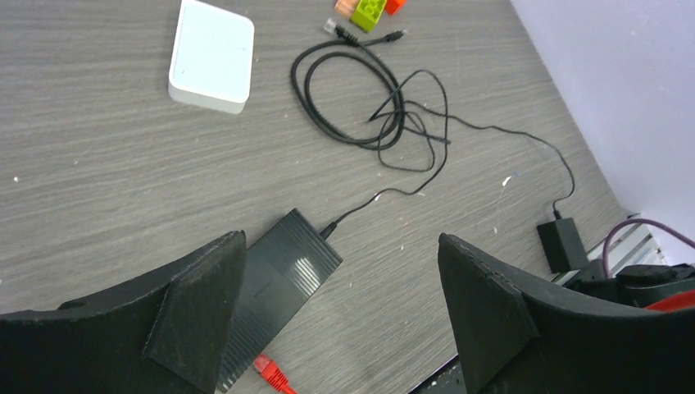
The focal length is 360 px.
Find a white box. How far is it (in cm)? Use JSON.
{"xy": [213, 41], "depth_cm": 33.6}
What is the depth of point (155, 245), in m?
0.28
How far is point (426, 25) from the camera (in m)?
0.55
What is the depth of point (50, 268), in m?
0.24
